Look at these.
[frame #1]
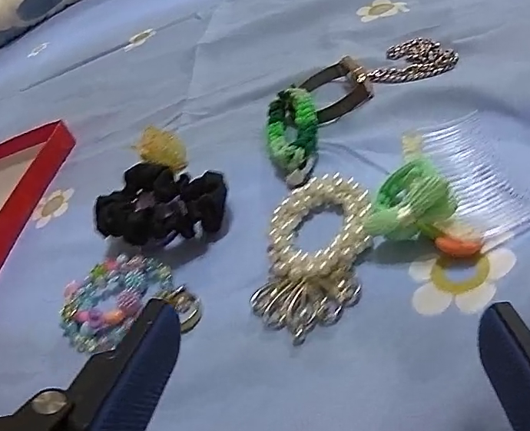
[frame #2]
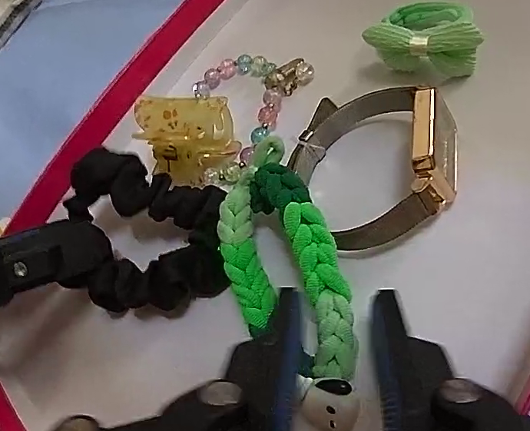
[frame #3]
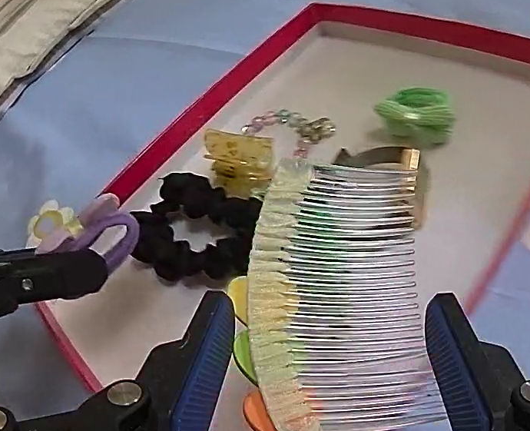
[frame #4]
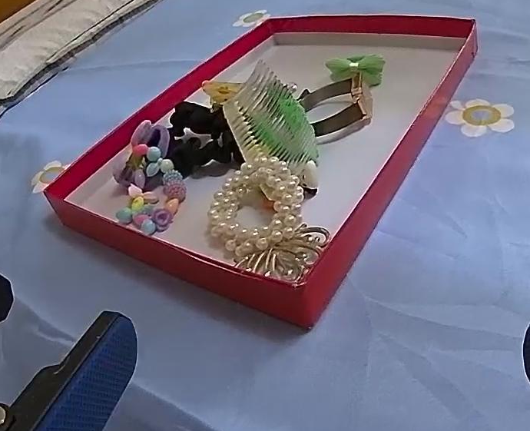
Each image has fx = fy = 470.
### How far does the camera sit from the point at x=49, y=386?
0.082 m

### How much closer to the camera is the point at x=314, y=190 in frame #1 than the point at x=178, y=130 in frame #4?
0.090 m

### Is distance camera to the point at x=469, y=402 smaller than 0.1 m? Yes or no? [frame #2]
yes

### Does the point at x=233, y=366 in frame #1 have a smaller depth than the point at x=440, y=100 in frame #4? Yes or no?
yes

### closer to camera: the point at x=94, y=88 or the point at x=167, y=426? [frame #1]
the point at x=167, y=426

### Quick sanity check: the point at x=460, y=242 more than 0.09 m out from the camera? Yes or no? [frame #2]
yes

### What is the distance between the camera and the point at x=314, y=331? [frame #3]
0.129 m

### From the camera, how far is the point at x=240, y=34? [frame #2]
0.238 m

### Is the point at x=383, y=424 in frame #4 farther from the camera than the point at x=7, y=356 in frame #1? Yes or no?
no

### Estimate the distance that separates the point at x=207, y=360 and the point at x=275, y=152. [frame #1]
0.131 m

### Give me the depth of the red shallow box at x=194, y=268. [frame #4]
0.219 m

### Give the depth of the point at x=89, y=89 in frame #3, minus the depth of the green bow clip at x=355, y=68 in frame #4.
0.105 m

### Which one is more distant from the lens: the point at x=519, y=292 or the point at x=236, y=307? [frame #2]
the point at x=236, y=307

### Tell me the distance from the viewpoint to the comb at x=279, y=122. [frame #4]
0.285 m

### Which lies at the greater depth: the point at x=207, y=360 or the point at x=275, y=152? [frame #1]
the point at x=275, y=152

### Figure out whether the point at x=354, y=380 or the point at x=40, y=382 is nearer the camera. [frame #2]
the point at x=354, y=380

